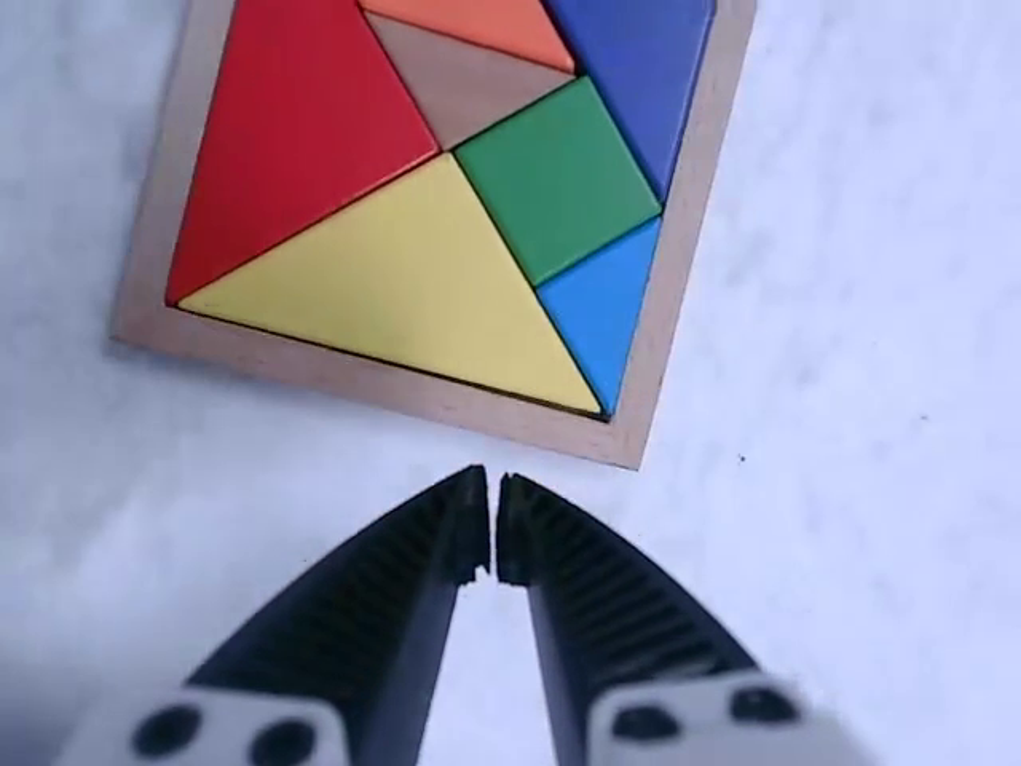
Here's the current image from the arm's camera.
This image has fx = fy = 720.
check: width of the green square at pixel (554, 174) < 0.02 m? no
